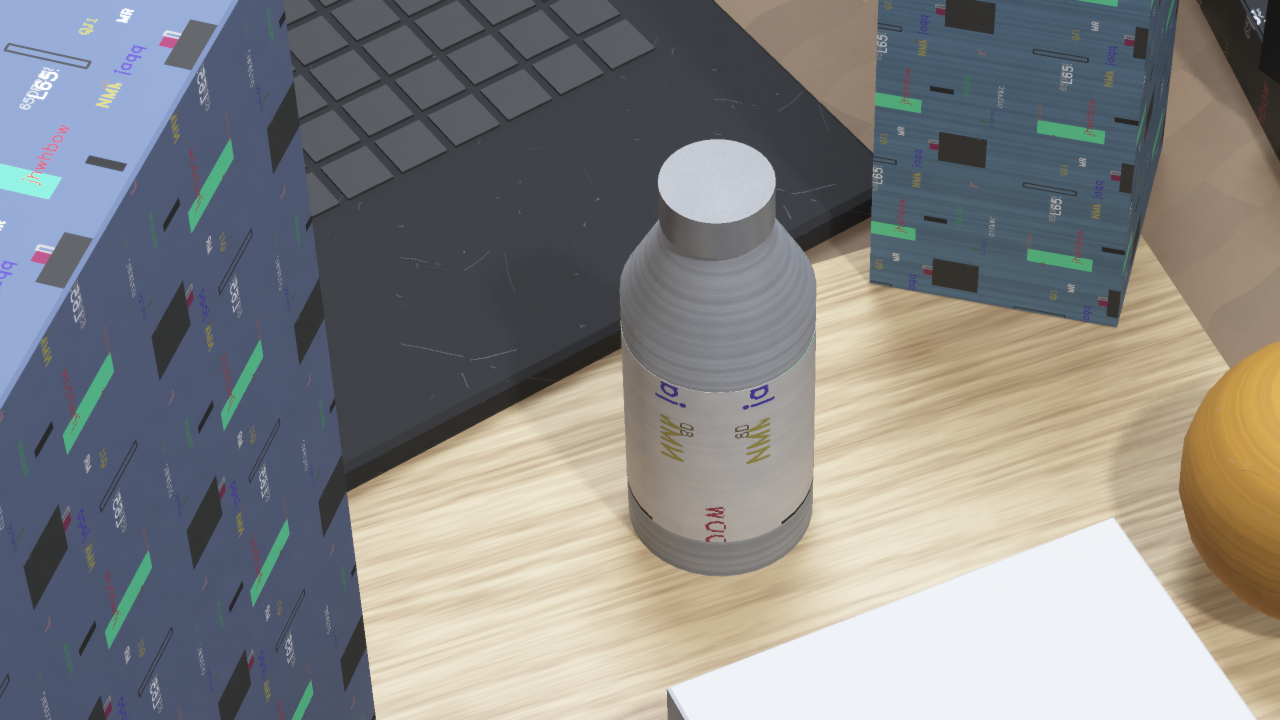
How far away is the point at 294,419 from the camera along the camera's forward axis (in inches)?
33.31

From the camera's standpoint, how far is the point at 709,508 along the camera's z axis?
39.75 inches

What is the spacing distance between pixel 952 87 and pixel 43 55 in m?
0.36

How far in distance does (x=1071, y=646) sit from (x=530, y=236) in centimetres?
24.5

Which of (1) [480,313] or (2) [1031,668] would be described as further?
(1) [480,313]

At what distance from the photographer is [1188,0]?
1182mm

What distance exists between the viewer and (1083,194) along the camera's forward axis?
1052 millimetres

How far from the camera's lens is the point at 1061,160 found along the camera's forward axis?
3.426 ft

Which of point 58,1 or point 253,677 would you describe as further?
point 253,677

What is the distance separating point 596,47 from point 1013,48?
18.0 cm

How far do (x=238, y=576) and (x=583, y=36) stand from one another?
36.7 centimetres

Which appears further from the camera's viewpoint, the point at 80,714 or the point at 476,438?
the point at 476,438

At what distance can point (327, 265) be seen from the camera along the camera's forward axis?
1098mm

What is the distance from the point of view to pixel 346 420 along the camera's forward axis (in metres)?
1.06

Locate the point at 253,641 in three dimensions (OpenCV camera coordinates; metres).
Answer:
(-0.088, 0.064, 0.853)

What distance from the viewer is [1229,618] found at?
101.8cm

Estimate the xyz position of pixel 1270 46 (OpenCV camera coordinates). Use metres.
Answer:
(0.186, -0.093, 1.107)
